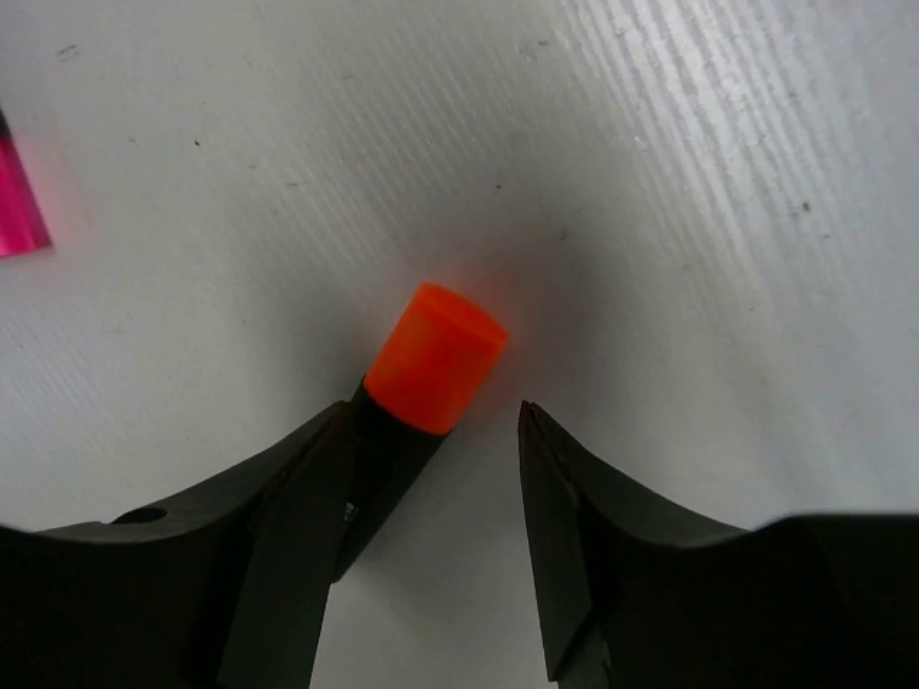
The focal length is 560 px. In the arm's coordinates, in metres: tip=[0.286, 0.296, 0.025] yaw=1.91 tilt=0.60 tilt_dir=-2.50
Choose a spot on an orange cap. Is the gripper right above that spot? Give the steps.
Orange cap: pixel (445, 345)
Spot straight below the gripper: (436, 415)
Offset right in the image ~ 0.004 m
Offset up in the image ~ 0.021 m
Image right, in the arm's axes = (cos(yaw), sin(yaw)) = (cos(1.91), sin(1.91)) = (-0.333, 0.943)
Image up, in the arm's axes = (-sin(yaw), cos(yaw)) = (-0.943, -0.333)
Move = offset right * image right + offset up * image up = 0.004 * (-0.333, 0.943) + 0.021 * (-0.943, -0.333) = (-0.021, -0.003) m
New position = tip + move = (0.286, 0.296) + (-0.021, -0.003) = (0.265, 0.293) m
Length of the move = sqrt((-0.021)**2 + (-0.003)**2) = 0.021 m
Lined up (within 0.02 m)? 0.021 >= 0.02, so no
